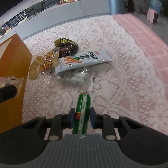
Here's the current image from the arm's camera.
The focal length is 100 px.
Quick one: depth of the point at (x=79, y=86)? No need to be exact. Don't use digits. two hundred twenty-three millimetres
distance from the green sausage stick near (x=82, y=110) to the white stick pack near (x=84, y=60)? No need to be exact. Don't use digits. one hundred twenty-five millimetres
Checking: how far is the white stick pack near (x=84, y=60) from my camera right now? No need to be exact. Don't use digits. two hundred twenty-one millimetres
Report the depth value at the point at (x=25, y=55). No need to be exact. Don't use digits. two hundred eighty-two millimetres
